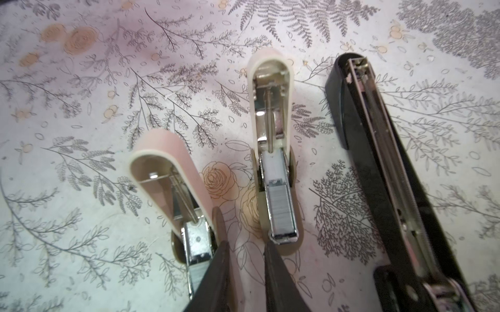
**If this photo were flipped horizontally, left to right, would the grey staple strip at column 282, row 213 be on the right or left side of the black stapler at column 384, row 173?**
Right

**To slide the black stapler at column 384, row 173 horizontally in the image until it touches the grey staple strip at column 282, row 213, which way does the black stapler at column 384, row 173 move, left or right?**
Left

